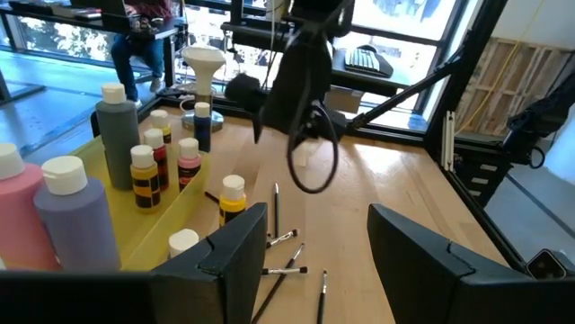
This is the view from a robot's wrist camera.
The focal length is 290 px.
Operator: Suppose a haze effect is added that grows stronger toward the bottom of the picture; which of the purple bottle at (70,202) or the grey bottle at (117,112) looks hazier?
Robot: the purple bottle
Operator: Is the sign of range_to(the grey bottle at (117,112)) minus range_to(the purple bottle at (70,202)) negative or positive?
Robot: positive
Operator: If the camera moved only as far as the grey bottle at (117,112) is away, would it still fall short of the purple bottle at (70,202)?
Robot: no
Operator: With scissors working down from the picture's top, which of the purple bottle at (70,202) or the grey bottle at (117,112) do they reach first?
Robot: the grey bottle
